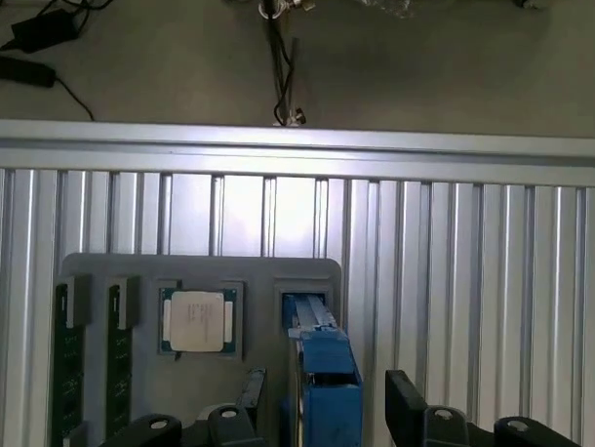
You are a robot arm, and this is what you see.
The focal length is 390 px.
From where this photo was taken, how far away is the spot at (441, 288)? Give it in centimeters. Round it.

29 centimeters

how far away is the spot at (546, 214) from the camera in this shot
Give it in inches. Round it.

12 inches

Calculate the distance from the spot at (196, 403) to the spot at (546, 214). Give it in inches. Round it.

12 inches

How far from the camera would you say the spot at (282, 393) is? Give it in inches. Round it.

11 inches

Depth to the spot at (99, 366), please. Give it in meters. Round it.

0.28 meters

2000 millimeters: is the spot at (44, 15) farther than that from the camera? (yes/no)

no

